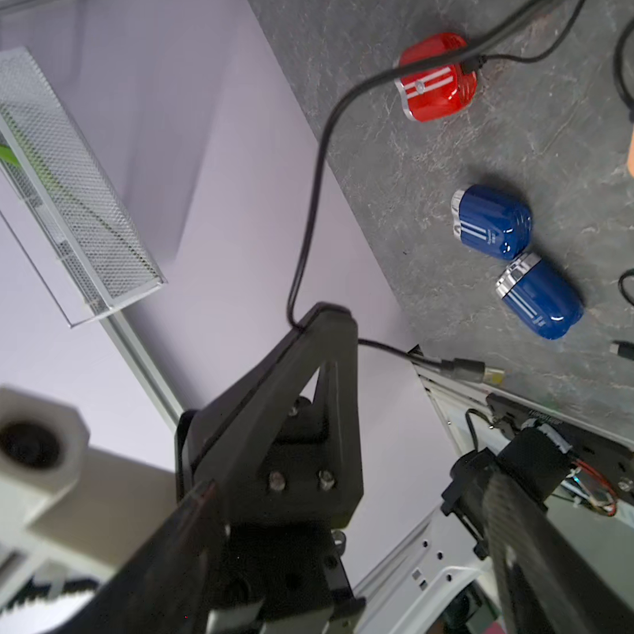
**Where along the depth axis is the blue shaver @ (493, 220), counting from the camera?**
32.4 centimeters.

**How much length does the blue shaver @ (493, 220) have?**
7.2 centimeters.

